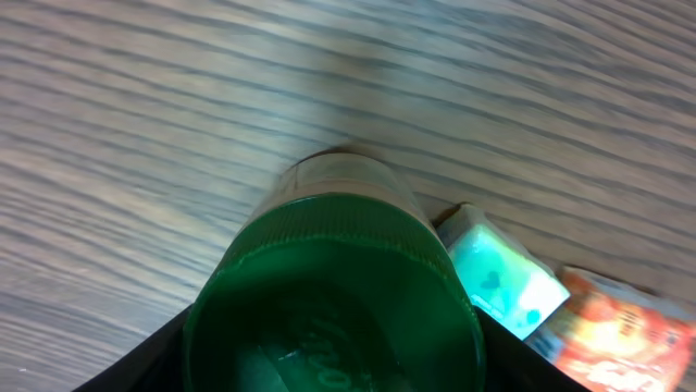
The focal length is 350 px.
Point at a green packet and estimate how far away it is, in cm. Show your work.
Position in the image: (513, 288)
Edge pixels: (440, 224), (547, 317)
Size in pixels = sqrt((547 - 440)^2 + (317 - 224)^2) = 142 px
True size ≈ 5.6 cm
Depth = focal length * true size / size in pixels = 350 * 5.6 / 142 = 13.8 cm
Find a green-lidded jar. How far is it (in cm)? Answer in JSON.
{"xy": [332, 311], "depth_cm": 7.0}
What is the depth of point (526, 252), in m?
0.148
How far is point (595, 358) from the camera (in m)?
0.145
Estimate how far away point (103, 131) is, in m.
0.143
